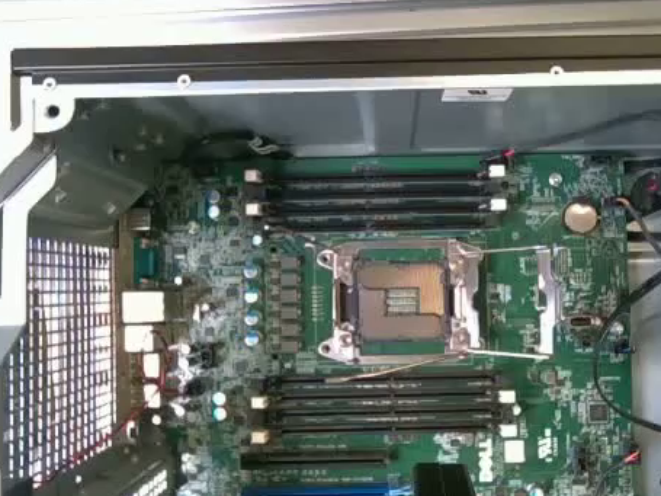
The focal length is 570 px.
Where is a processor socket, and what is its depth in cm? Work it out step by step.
Location: (403, 293)
Opposite edges: (333, 301), (472, 301)
Size in pixels = 472 - 333 = 139 px
Actual size ≈ 8.6 cm
Distance = focal length · actual size / size in pixels = 570 · 8.6 / 139 = 35.3 cm
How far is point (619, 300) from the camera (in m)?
0.354
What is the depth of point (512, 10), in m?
0.377
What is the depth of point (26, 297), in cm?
22.3
